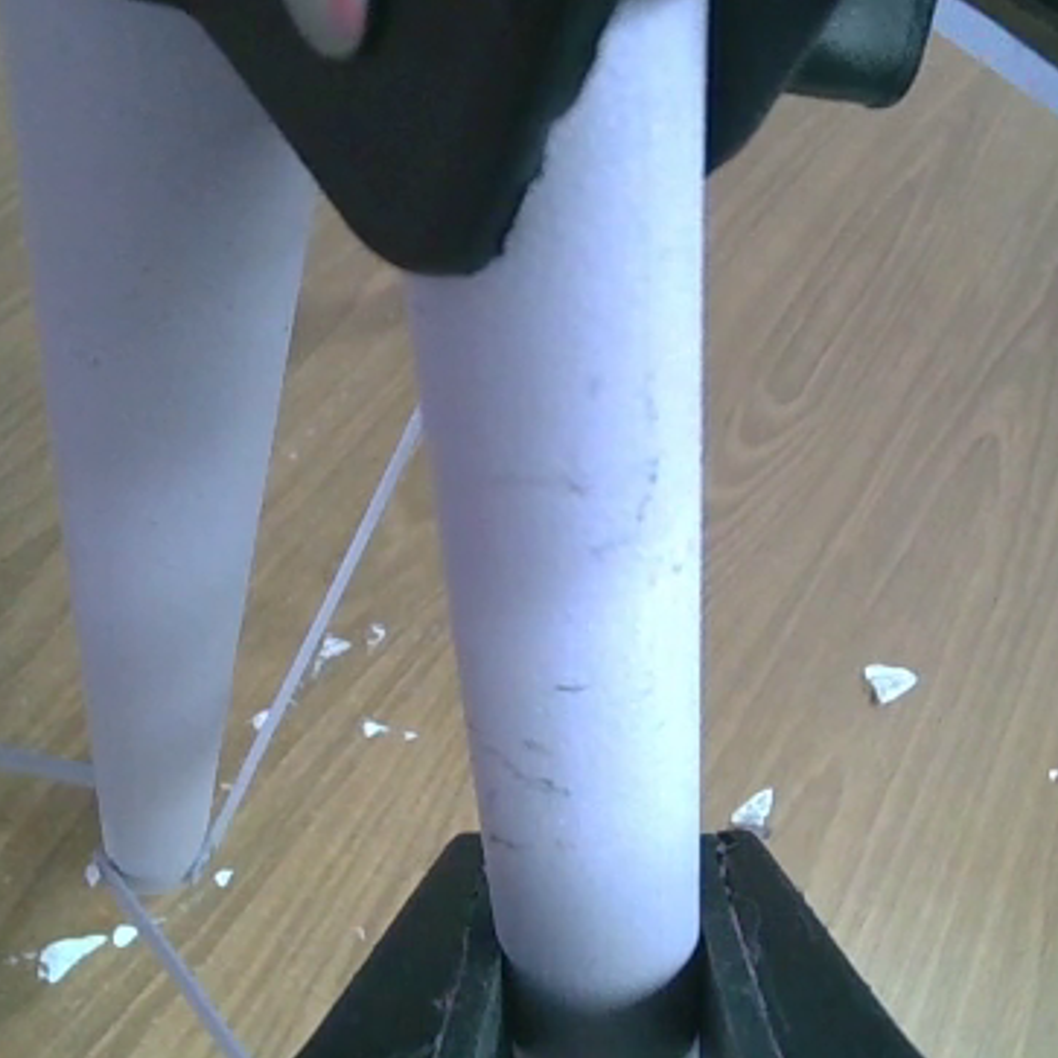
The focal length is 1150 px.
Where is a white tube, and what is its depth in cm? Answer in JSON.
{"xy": [563, 351], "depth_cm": 5.1}
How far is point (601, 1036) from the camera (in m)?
0.073
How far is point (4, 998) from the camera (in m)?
0.237
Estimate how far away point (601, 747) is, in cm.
6.4
